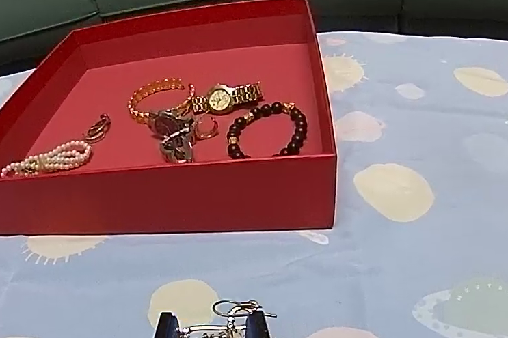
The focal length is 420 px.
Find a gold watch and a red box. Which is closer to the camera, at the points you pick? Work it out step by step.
Gold watch: at (223, 99), depth ≈ 30.8 cm
Red box: at (261, 40), depth ≈ 37.7 cm
Compare the depths: 30.8 < 37.7
Answer: gold watch
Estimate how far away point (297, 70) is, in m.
0.34
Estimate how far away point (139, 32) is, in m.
0.39
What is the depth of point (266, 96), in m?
0.32
